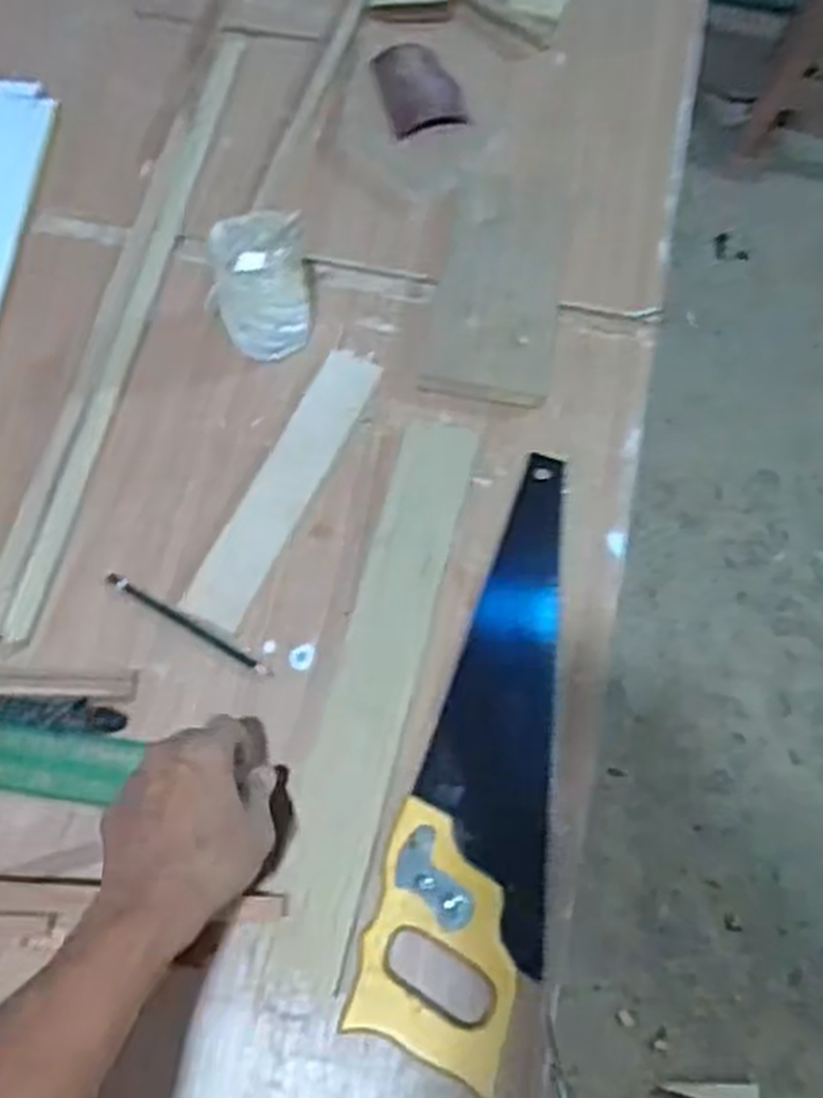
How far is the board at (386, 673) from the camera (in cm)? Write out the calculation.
Edge pixels: (440, 421), (292, 982)
Actual span across the view: about 38.5 cm
Apparent span = sqrt((440 - 292)^2 + (982 - 421)^2) = 580 px
Focal length: about 1010 px
Depth = focal length * actual span / apparent span = 1010 * 38.5 / 580 = 67.0 cm
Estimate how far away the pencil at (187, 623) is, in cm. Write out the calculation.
Edge pixels: (107, 574), (270, 671)
Actual span across the view: about 13.0 cm
Apparent span = sqrt((270 - 107)^2 + (671 - 574)^2) = 190 px
Depth = focal length * actual span / apparent span = 1010 * 13.0 / 190 = 69.1 cm
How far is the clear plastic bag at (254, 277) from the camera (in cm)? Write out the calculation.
Edge pixels: (250, 211), (271, 362)
Actual span across the view: about 11.2 cm
Apparent span = sqrt((271 - 250)^2 + (362 - 211)^2) = 152 px
Depth = focal length * actual span / apparent span = 1010 * 11.2 / 152 = 74.4 cm
